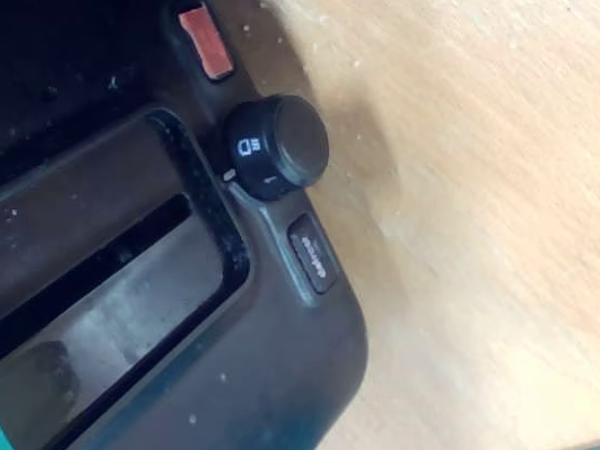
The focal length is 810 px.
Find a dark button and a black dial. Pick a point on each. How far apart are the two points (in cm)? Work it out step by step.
Dark button: pixel (304, 233), depth ≈ 32.0 cm
Black dial: pixel (274, 131), depth ≈ 29.0 cm
Gap in the image plane ≈ 3.9 cm
Depth gap = 32.0 - 29.0 = 3.0 cm
Straight-line distance = √(gap in the image plane² + depth gap²) = √(3.9² + 3.0²) = 4.9 cm
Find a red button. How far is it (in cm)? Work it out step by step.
Pixel: (196, 21)
Edge pixels: (191, 9), (224, 77)
Apparent span = √((224 - 191)² + (77 - 9)²) = 76 px
Real span ≈ 2.8 cm
Depth = focal length × real span / apparent span = 810 × 2.8 / 76 = 29.8 cm
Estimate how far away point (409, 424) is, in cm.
40.7
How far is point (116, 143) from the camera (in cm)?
26.6
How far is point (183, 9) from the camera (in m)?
0.303
